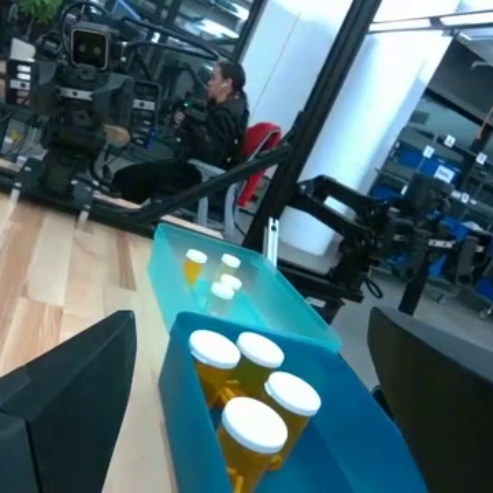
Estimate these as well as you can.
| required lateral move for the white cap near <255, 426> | right |
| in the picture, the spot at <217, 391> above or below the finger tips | below |
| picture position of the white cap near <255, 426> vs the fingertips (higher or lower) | lower |
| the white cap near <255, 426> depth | 29 centimeters |
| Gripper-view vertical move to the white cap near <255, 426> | down |
